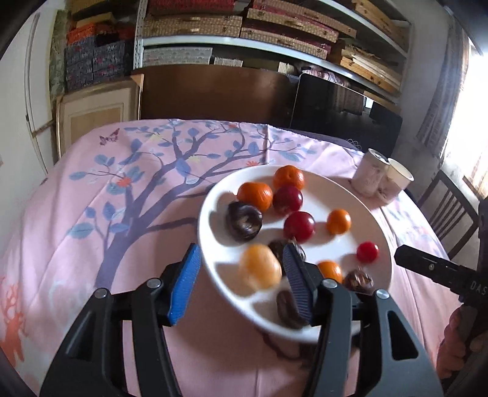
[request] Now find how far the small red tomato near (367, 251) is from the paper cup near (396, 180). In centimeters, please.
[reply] approx. 21.9 centimeters
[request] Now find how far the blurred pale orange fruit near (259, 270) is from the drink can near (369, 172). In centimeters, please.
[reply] approx. 31.1 centimeters
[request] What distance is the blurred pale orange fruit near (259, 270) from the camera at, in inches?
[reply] approx. 5.9 inches
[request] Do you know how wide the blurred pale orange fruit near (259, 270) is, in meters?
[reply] approx. 0.034 meters
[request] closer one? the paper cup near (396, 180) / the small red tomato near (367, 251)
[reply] the small red tomato
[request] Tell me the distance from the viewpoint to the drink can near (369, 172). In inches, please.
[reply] approx. 12.2 inches
